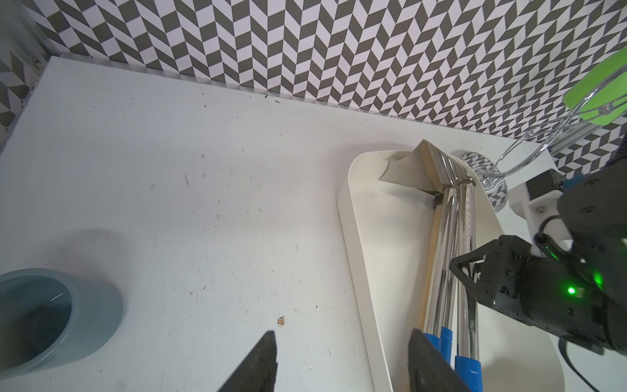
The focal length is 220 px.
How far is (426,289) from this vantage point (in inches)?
13.46

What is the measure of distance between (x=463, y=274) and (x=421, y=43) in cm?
40.3

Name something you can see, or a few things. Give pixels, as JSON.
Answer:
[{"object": "grey-blue cup", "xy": [51, 316]}]

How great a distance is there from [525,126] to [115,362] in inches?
38.47

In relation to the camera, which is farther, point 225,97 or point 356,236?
point 225,97

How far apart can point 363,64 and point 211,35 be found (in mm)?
279

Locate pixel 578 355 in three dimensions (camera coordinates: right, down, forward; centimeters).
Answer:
(47.0, 26.1, 40.5)

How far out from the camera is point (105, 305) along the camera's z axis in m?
0.218

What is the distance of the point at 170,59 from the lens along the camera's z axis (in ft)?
1.297

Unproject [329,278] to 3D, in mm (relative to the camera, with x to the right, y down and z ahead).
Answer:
(6, 103, 332)

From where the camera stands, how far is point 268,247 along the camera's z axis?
32.6cm

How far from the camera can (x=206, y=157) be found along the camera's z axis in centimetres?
35.5

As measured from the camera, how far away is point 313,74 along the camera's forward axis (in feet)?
1.471

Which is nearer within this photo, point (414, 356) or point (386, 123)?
point (414, 356)

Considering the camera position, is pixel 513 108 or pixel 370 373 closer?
pixel 370 373

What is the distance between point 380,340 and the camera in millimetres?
250

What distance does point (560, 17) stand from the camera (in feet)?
1.308

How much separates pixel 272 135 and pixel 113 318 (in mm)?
322
